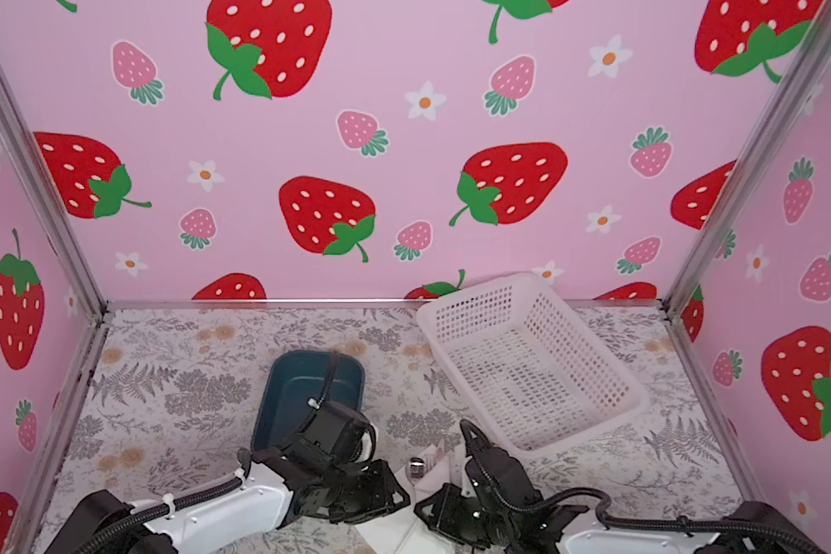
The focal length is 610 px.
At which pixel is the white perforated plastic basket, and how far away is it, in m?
(534, 377), 1.123 m
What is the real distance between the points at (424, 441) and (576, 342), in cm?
32.7
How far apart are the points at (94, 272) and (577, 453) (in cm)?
98.0
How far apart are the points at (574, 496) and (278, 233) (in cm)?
71.8
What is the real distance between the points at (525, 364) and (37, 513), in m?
0.884
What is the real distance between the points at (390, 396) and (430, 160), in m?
0.418
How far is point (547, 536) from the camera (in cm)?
66.5
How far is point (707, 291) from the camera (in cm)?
120.5
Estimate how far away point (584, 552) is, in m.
0.629
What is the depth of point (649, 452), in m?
1.028
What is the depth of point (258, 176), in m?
1.068
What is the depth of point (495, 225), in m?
1.147
